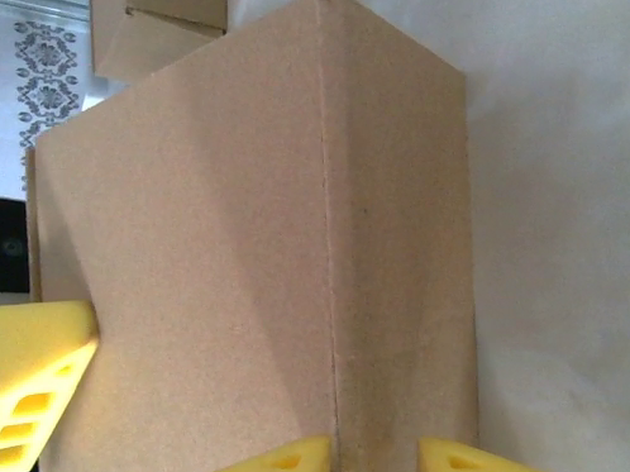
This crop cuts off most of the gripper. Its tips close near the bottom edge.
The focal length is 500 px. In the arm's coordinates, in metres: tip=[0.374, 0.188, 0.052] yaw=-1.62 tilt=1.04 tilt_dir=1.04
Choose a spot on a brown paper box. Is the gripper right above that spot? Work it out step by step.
Brown paper box: at (257, 211)
Going straight down, the gripper lands at: (378, 461)
Gap right in the picture ≈ -0.028 m
Gap up in the picture ≈ 0.048 m
Picture right, in the arm's axes = (cos(yaw), sin(yaw)) = (cos(-1.62), sin(-1.62)) = (-0.049, -0.999)
Picture up, in the arm's axes = (-sin(yaw), cos(yaw)) = (0.999, -0.049)
Move = gap right × picture right + gap up × picture up = -0.028 × (-0.049, -0.999) + 0.048 × (0.999, -0.049) = (0.049, 0.026) m
Goal = tip + move = (0.374, 0.188) + (0.049, 0.026) = (0.423, 0.214) m
Length of the move = √(0.049² + 0.026²) = 0.055 m
Lined up (within 0.02 m)? 0.055 ≥ 0.02, so no
